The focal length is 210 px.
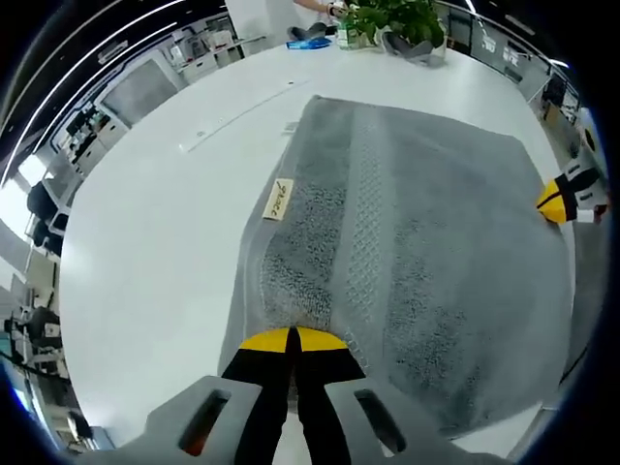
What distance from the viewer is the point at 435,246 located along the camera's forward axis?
4.64 inches

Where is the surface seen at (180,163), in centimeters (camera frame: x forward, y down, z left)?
(24.7, -10.5, 17.4)

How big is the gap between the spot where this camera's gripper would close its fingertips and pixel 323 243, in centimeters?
5.0

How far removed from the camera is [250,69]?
1.552 ft

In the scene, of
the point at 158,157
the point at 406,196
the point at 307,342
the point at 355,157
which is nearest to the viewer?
the point at 307,342

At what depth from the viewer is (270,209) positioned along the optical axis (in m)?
0.160

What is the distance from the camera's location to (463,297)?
0.098m

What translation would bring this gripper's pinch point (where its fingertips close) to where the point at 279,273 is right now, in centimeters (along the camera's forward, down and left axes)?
(0.6, -2.6, 1.1)

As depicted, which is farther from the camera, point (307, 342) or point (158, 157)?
point (158, 157)

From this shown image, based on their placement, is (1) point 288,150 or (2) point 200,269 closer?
(2) point 200,269

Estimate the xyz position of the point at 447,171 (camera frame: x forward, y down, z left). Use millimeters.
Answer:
(141, -56, -128)

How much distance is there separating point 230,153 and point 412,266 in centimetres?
22.7

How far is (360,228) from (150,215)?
239 millimetres

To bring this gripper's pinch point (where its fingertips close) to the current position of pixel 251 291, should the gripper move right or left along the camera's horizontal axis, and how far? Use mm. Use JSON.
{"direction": "left", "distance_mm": 30}

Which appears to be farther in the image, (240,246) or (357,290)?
(240,246)

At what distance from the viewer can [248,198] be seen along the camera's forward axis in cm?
18.3

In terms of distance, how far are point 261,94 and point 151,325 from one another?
39.5 cm

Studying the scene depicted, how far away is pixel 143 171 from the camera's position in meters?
0.272

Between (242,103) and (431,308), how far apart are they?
401 mm

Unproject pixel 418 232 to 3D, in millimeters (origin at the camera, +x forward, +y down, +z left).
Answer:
(125, -3, -81)

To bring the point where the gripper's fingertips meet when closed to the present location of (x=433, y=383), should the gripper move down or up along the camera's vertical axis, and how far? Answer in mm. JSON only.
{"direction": "down", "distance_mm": 38}

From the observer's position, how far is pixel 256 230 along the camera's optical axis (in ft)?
0.503

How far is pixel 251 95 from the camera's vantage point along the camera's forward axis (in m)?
0.323

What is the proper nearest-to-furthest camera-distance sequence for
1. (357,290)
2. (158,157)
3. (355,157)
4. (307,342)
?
1. (307,342)
2. (357,290)
3. (355,157)
4. (158,157)

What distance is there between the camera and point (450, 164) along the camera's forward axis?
14.3 cm

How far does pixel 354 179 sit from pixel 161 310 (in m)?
0.200

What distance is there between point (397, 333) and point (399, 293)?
2.5 centimetres
